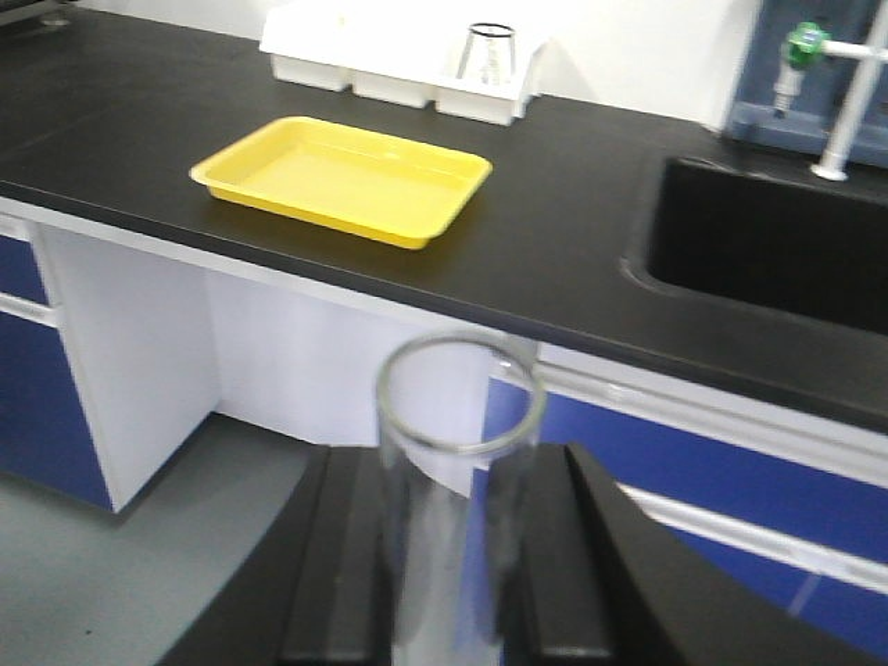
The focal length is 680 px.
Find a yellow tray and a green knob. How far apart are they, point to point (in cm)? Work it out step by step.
Yellow tray: pixel (383, 188), depth: about 94.4 cm
Green knob: pixel (802, 47), depth: about 86.3 cm
Gap across the image: about 55.3 cm
Depth gap = 94.4 - 86.3 = 8.1 cm
Distance = sqrt(gap across the image^2 + depth gap^2) = sqrt(55.3^2 + 8.1^2) = 55.9 cm
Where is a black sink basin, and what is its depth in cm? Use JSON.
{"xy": [763, 242], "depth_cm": 113.7}
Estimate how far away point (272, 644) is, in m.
0.074
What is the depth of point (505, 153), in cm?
108.4
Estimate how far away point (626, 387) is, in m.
0.744
